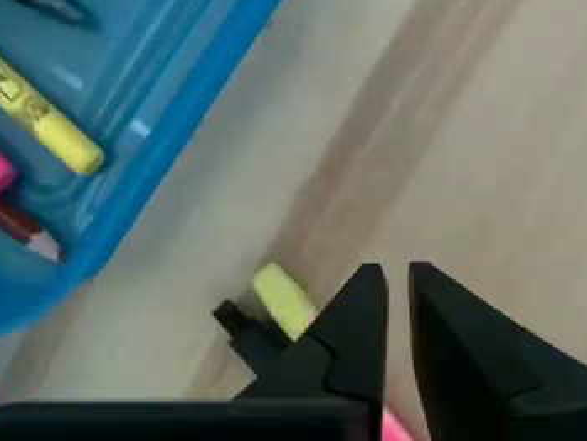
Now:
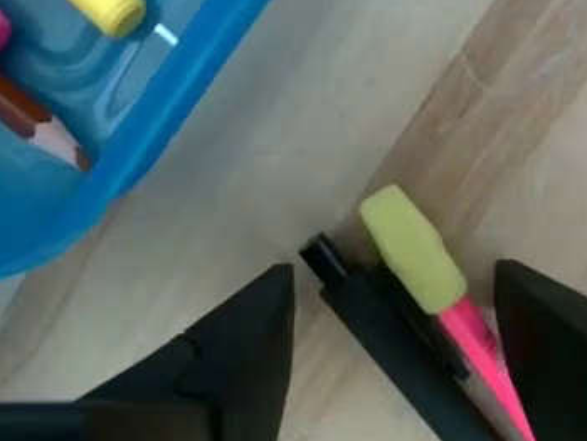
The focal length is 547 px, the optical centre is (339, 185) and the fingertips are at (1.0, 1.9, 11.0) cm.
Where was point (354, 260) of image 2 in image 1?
[250, 316]
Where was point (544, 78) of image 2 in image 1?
[372, 185]
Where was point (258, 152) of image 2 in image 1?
[188, 247]
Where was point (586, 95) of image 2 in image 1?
[397, 193]
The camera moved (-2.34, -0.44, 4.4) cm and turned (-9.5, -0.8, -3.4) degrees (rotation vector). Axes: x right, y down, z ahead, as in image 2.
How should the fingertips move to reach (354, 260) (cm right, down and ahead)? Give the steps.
Same point in image 1: (250, 316)
Lens distortion: small
With the camera's turn undone = (250, 316) rotated by (9.5, 0.8, 3.4) degrees = (255, 218)
Disparity in x = 255 − 354 = -99 px
Pixels from centre = 255 − 339 = -84 px
Depth = (focal length × move right − pixels from centre × move ahead) / disparity = (547 × (-2.34) − (-84) × 4.4) / (-99) = (-1279.98 − (-369.6)) / (-99) = -910.38 / (-99) = 9.2 cm
Right of the camera = (x − centre x) × depth / focal length = (354 − 339) × 9.2 / 547 = 0.3 cm
Down from the camera = (y − centre y) × depth / focal length = (260 − 185) × 9.2 / 547 = 1.3 cm
Offset = (right, down, depth) − fingertips = (0.3, 1.3, 9.2) − (1.0, 1.9, 11.0) = (-0.7, -0.6, -1.8) cm
Between the fingers? maybe
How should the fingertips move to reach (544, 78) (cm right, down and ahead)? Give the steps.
Same point in image 1: (372, 185)
Lens distortion: small
With the camera's turn undone = (372, 185) rotated by (9.5, 0.8, 3.4) degrees = (383, 96)
Disparity in x = 383 − 544 = -161 px
Pixels from centre = 383 − 339 = 44 px
Depth = (focal length × move right − pixels from centre × move ahead) / disparity = (547 × (-2.34) − 44 × 4.4) / (-161) = (-1279.98 − 193.6) / (-161) = -1473.58 / (-161) = 9.2 cm
Right of the camera = (x − centre x) × depth / focal length = (544 − 339) × 9.2 / 547 = 3.4 cm
Down from the camera = (y − centre y) × depth / focal length = (78 − 185) × 9.2 / 547 = -1.8 cm
Offset = (right, down, depth) − fingertips = (3.4, -1.8, 9.2) − (1.0, 1.9, 11.0) = (2.4, -3.7, -1.8) cm
Between the fingers? no
